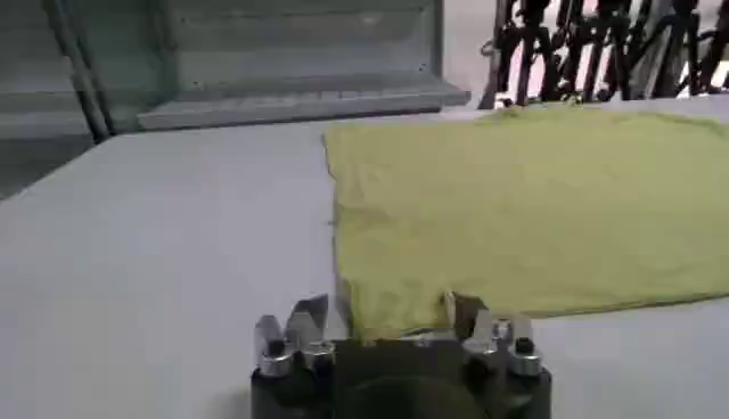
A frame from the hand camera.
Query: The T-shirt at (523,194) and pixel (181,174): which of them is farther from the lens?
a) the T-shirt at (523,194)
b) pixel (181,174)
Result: b
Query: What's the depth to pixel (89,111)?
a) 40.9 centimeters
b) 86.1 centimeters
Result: b
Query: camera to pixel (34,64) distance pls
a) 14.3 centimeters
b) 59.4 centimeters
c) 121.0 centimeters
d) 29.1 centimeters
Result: c
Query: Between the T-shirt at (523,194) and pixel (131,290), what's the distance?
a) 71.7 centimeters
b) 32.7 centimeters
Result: b
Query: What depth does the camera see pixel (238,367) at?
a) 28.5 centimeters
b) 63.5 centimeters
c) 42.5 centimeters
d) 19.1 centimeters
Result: d
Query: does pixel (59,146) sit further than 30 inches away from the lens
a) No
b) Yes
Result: b
